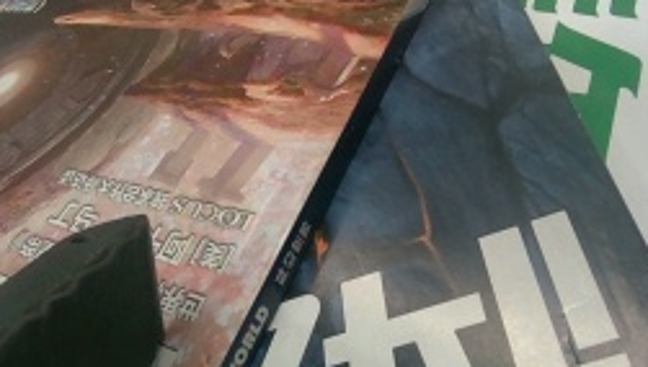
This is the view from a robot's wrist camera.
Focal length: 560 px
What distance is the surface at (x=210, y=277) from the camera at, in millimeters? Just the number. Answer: 101
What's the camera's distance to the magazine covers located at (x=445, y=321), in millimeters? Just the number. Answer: 84
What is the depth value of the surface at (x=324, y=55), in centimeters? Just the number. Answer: 12.3
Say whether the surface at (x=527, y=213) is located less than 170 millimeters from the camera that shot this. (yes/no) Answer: Yes
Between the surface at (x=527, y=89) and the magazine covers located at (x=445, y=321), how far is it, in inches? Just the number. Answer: 1.9
